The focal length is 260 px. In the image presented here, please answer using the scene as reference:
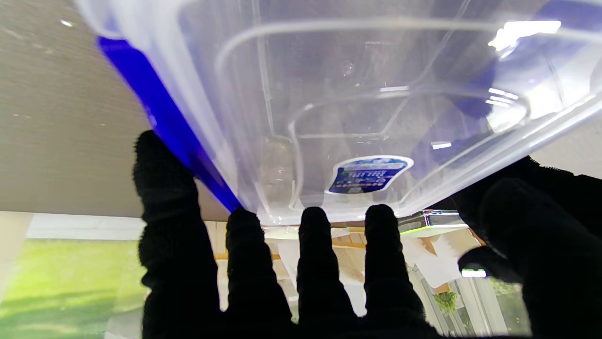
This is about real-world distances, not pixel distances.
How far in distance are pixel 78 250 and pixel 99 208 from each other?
0.101 m

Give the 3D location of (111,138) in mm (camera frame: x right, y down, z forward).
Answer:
(-154, -23, 200)

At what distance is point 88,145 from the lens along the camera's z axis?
20.5 cm

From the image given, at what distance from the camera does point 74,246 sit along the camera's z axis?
0.389 meters

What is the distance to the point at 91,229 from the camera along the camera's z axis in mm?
402

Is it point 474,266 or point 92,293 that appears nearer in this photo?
point 474,266

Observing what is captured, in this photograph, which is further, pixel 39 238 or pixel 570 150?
pixel 39 238

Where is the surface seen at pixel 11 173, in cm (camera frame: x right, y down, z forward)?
(-27.9, 0.7, 23.8)

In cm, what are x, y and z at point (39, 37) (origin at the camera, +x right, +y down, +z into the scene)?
(-12.7, -6.1, 11.9)

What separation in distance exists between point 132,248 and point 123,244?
1.5 cm

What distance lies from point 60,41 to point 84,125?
0.081 meters

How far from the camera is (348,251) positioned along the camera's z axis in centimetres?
68.7

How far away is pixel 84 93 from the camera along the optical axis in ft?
0.508

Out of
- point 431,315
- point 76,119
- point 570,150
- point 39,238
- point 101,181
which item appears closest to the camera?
point 76,119

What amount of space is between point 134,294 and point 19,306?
131 mm

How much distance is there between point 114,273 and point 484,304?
41.15 inches

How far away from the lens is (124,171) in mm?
256

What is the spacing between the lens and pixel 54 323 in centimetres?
34.1

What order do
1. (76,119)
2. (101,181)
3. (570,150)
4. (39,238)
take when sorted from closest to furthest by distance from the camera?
(76,119) < (101,181) < (570,150) < (39,238)

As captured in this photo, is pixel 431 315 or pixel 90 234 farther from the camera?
pixel 431 315

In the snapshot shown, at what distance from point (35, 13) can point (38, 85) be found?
5.6 cm

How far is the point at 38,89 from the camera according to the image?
14.7 centimetres

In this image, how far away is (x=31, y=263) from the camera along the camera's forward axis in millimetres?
356
